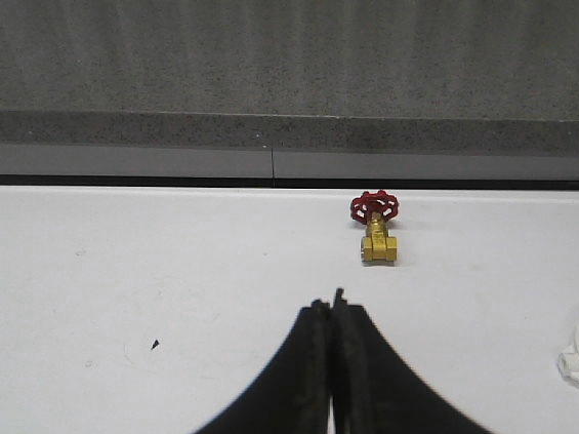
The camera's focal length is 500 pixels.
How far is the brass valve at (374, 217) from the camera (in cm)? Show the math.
True size ≈ 7.2 cm
Opposite edges: (374, 193), (374, 260)
Size in the image = 260 - 193 = 67 px
Depth = focal length × true size / size in the image = 500 × 7.2 / 67 = 53.7 cm
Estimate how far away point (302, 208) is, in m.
0.572
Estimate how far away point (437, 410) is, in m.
0.075
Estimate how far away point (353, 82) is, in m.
0.610
